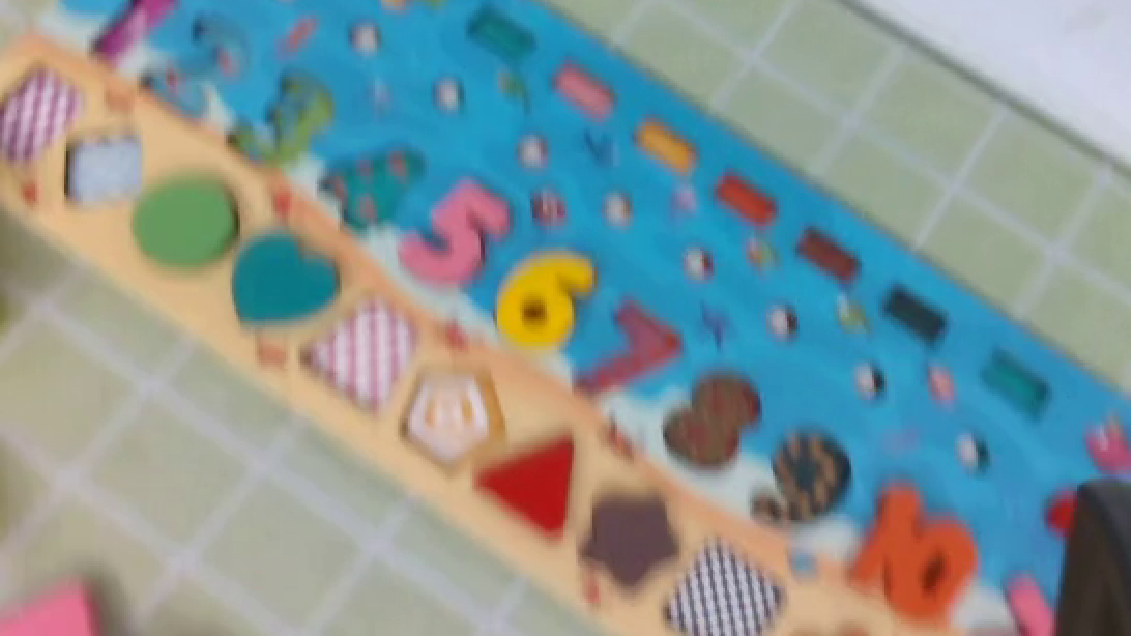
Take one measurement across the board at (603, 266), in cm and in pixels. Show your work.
Actual size ≈ 18.4 cm
Edge pixels: (440, 508), (706, 115)
Size in the image = sqrt((706 - 440)^2 + (508 - 115)^2) = 475 px
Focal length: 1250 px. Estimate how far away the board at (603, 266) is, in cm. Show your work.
Depth = focal length * actual size / size in the image = 1250 * 18.4 / 475 = 48.4 cm
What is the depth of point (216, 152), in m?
0.45
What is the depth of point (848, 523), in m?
0.46
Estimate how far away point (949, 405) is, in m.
0.48
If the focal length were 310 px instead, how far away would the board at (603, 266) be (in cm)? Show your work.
Depth = focal length * actual size / size in the image = 310 * 18.4 / 475 = 12.0 cm
